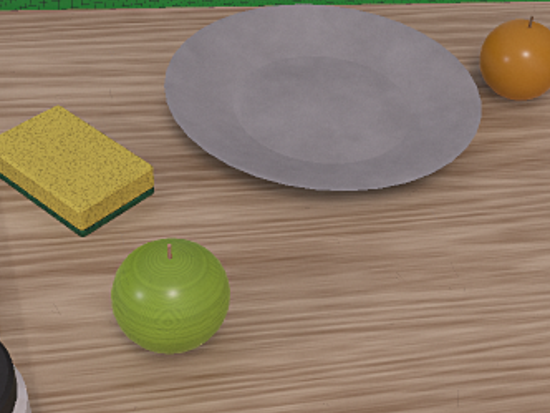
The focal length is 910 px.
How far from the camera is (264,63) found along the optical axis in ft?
2.664

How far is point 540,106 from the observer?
79.6cm

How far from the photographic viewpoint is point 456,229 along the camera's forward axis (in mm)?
672

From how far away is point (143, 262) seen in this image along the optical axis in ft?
1.792

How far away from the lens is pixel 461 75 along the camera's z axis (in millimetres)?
784

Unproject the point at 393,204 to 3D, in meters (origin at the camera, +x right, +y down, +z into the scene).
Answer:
(0.090, -0.001, 0.690)

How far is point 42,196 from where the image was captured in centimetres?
65.6

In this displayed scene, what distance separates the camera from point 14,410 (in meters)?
0.397

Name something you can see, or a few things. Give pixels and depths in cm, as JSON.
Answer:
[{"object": "plate", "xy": [322, 97], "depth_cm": 78.1}]

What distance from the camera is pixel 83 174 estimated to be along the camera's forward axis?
657 mm
